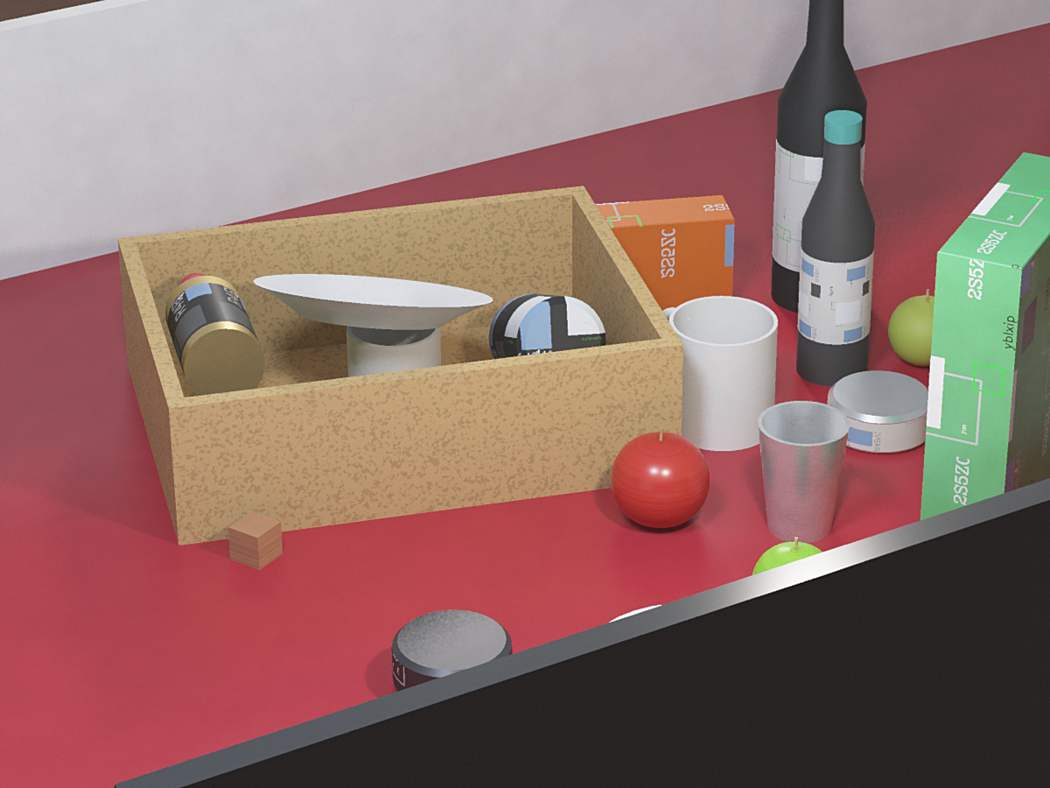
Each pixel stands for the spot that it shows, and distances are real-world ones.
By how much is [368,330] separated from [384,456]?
0.188 metres

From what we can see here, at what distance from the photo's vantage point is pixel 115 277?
2.745 m

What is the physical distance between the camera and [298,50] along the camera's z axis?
9.185 feet

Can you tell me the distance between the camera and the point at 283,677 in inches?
86.02

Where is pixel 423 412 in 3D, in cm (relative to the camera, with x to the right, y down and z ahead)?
(-7.7, 1.4, 234.0)

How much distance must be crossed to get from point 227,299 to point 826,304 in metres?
0.493

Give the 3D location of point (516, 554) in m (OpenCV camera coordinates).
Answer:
(-0.006, 0.122, 2.328)

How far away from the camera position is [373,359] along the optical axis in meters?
2.450

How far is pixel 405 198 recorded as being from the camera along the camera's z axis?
288.6 centimetres

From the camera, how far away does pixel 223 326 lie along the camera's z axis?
237.2 cm

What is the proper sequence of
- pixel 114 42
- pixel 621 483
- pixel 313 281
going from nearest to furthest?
pixel 621 483 < pixel 313 281 < pixel 114 42

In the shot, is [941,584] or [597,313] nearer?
[941,584]

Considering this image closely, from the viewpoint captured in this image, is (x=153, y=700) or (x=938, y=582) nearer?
(x=938, y=582)

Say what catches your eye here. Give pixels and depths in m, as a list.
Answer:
- box (991,348): 2.153 m
- block (255,540): 2.300 m

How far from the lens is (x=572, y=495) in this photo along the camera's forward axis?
94.66 inches

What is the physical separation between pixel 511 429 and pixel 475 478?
0.161 ft

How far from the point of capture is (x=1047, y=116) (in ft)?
9.984

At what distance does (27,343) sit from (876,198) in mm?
809
